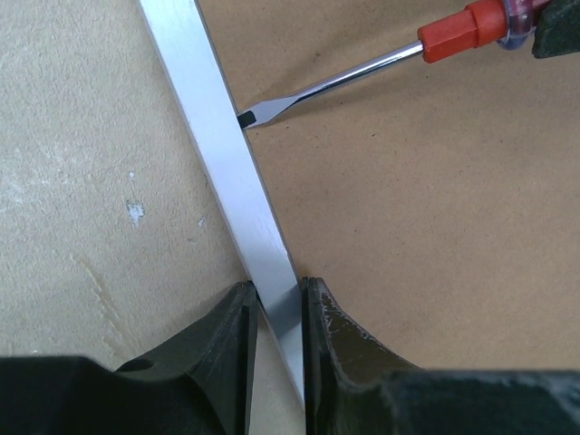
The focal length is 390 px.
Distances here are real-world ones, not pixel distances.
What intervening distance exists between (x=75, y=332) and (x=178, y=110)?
0.279ft

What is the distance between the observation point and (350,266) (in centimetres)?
15.8

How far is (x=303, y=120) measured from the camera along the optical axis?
5.51 inches

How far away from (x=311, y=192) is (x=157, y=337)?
7.9 cm

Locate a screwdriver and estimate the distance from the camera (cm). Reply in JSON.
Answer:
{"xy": [392, 59], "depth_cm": 12.7}

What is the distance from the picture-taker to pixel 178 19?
4.79 inches

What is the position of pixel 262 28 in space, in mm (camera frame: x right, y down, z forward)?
(-9, -63, 131)

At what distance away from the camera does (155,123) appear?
13.3 cm

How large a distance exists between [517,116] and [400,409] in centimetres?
17.8

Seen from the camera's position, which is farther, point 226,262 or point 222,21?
point 226,262

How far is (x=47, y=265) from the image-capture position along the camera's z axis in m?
0.130

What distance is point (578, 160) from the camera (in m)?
0.189

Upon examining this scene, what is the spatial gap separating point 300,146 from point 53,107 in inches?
3.15

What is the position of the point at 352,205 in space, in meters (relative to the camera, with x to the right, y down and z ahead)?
(0.025, -0.005, 0.153)

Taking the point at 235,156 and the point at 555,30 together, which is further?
the point at 235,156

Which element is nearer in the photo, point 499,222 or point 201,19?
point 201,19

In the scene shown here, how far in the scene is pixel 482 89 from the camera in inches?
6.41

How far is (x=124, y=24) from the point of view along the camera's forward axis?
124 mm
